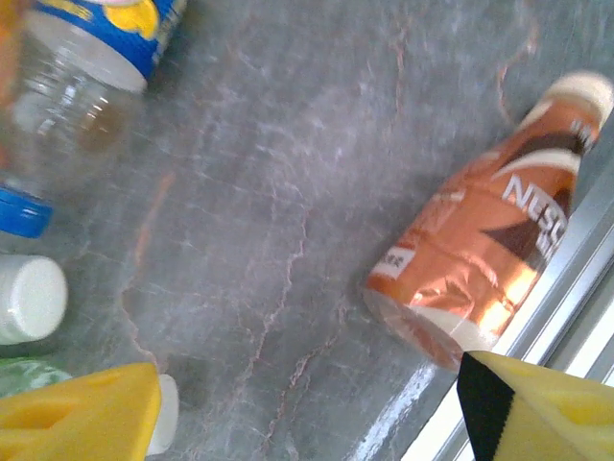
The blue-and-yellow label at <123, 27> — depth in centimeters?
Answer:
17.3 cm.
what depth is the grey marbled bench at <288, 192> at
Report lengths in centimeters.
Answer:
21.2 cm.
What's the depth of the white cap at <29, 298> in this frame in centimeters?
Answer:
16.9 cm.
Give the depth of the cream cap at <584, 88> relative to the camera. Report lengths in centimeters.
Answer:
18.6 cm.
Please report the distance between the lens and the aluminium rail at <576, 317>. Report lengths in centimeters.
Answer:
19.3 cm.
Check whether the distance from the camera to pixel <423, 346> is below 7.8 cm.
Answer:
No.
